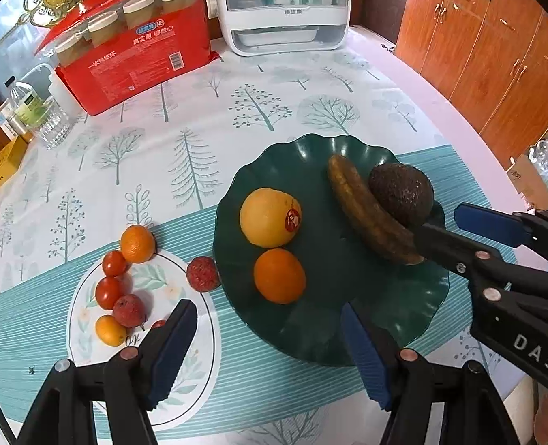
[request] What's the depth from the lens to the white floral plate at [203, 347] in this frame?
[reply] about 0.206 meters
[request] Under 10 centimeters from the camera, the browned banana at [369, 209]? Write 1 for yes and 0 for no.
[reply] 0
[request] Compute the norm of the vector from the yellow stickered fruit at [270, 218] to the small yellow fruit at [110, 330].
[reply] about 0.188 meters
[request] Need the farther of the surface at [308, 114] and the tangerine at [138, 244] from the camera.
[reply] the surface at [308, 114]
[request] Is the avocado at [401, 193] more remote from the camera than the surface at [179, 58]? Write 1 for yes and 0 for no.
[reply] 0
